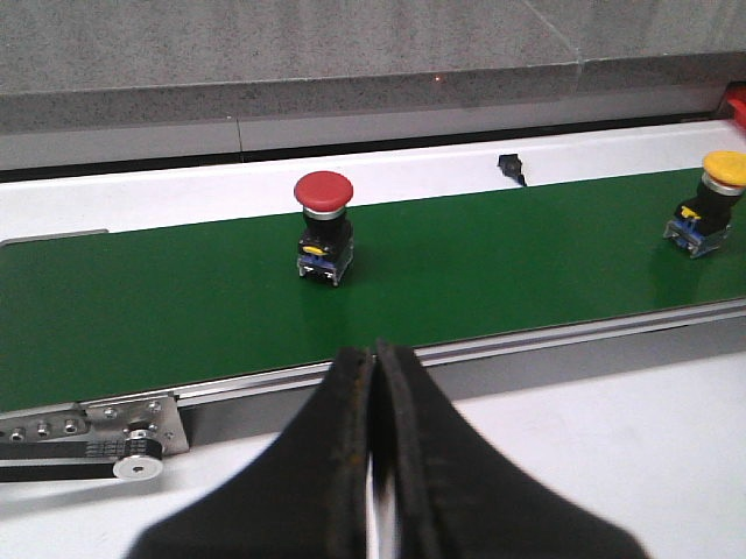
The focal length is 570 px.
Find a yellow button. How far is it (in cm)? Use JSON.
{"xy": [724, 165], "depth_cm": 38.6}
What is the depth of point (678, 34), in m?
0.678
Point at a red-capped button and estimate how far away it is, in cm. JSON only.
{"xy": [322, 191], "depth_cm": 36.1}
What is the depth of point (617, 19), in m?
0.707
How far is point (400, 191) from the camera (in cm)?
60.3
